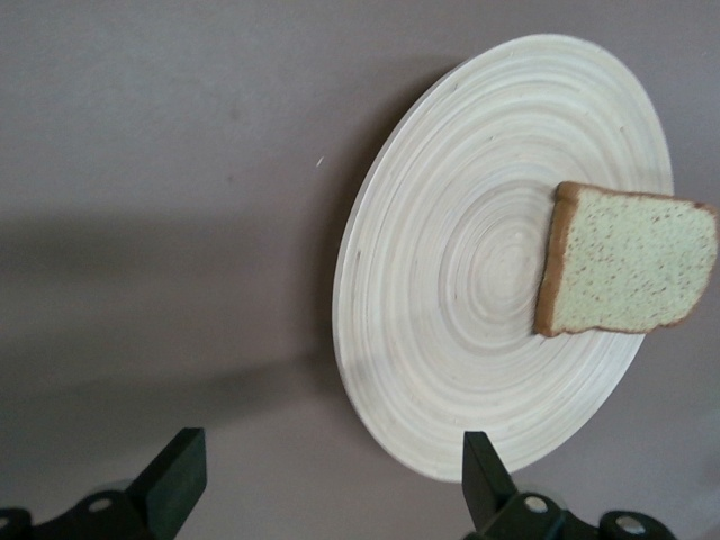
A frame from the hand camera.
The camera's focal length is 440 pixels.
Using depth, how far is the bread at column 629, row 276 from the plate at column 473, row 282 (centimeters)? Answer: 12.7 centimeters
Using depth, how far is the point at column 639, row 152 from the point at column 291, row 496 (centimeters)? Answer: 35.0 centimeters
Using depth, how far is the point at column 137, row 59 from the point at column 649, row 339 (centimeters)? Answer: 50.6 centimeters
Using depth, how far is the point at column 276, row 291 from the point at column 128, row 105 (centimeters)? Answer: 11.8 centimeters
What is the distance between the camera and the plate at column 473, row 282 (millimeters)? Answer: 304 millimeters
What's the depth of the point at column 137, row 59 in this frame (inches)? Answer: 7.6 inches
